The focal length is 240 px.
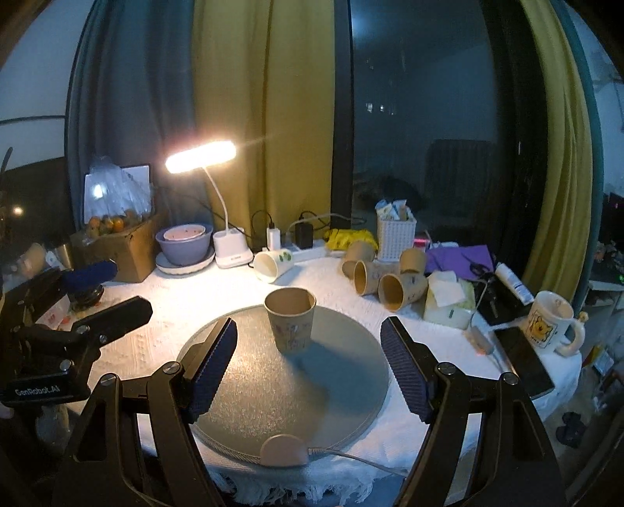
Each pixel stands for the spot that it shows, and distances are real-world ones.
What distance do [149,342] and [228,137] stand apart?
1.600 feet

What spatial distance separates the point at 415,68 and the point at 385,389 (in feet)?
3.16

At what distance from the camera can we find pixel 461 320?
0.35m

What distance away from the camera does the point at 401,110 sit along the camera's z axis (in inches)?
25.98

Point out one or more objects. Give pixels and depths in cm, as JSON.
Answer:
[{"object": "paper cup", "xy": [291, 320], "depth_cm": 29.8}]

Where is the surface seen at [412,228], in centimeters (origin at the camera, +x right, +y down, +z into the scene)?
(27.0, -7.0, 58.2)

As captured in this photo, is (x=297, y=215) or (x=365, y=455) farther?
(x=297, y=215)

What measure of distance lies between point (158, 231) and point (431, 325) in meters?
0.71

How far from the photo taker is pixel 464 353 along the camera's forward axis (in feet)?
1.00

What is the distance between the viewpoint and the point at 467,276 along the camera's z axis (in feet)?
1.56

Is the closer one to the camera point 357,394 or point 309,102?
point 357,394

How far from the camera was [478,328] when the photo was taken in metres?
0.32

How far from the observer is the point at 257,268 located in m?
0.56

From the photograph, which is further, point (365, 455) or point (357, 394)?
point (357, 394)

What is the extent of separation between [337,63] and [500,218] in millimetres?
959

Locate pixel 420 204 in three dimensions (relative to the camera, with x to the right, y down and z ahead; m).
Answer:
(0.422, -0.191, 0.826)

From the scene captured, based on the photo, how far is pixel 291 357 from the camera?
0.33 meters

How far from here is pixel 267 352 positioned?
13.34 inches
